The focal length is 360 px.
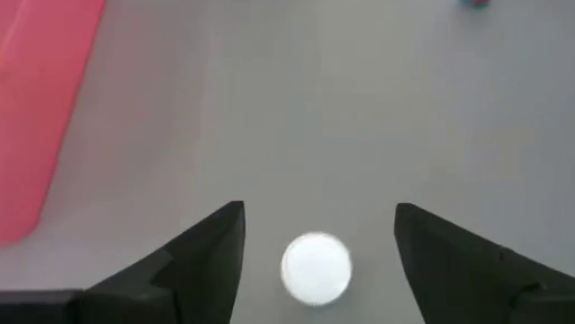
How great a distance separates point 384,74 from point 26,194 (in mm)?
230

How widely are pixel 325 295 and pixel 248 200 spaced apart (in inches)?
3.46

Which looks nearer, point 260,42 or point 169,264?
point 169,264

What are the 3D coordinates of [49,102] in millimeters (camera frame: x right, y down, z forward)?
(-150, -38, 225)

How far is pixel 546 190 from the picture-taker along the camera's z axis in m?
0.198

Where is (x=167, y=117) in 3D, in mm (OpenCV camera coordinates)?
(-79, -29, 234)

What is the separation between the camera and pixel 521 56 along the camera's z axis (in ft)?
0.777

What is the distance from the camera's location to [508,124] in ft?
0.711

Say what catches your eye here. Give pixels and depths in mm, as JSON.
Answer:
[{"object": "white cap", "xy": [318, 269], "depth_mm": 135}]

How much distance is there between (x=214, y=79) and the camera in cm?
24.5

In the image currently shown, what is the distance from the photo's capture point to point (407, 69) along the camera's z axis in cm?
23.8

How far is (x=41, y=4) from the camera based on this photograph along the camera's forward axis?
0.708ft

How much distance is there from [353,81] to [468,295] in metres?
0.184

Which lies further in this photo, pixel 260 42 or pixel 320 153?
pixel 260 42

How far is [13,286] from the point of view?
0.195 m

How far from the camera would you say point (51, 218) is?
0.689ft

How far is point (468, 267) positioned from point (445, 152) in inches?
6.11

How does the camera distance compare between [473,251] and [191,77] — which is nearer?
[473,251]
